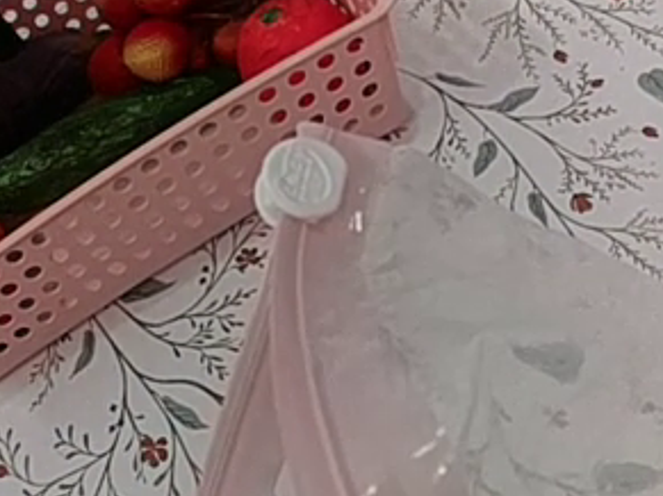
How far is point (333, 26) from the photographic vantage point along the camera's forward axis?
366mm

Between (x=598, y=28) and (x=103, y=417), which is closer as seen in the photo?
(x=103, y=417)

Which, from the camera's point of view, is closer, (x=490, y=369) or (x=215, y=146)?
(x=490, y=369)

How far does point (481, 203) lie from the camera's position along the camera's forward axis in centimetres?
35.8

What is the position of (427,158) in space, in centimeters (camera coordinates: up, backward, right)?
(4.4, -37.9, 4.7)

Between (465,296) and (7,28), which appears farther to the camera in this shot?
(7,28)

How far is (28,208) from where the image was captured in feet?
1.372

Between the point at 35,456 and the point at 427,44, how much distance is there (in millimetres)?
302

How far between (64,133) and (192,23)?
0.302 feet

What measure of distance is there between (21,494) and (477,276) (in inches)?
9.53

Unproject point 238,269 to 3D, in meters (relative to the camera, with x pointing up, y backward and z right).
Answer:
(-0.010, -0.378, -0.046)

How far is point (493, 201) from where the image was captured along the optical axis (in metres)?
0.358

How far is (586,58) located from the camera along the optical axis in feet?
1.281

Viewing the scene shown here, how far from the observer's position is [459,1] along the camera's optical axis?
0.439 m

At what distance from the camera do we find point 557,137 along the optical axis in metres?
0.368

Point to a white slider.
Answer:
(299, 178)

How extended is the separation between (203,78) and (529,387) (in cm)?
23.9

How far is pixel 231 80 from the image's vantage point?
0.419 meters
